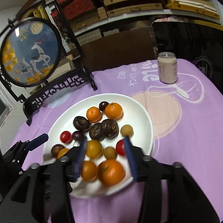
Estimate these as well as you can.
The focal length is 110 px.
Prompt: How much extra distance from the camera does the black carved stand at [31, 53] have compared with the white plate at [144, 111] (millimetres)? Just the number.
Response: 72

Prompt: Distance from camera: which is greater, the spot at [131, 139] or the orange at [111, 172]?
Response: spot at [131, 139]

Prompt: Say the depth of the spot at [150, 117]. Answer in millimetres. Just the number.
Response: 230

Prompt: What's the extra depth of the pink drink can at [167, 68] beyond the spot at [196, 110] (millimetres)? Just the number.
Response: 68

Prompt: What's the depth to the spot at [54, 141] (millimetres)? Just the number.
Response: 244

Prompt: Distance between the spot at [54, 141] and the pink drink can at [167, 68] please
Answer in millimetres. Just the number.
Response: 377

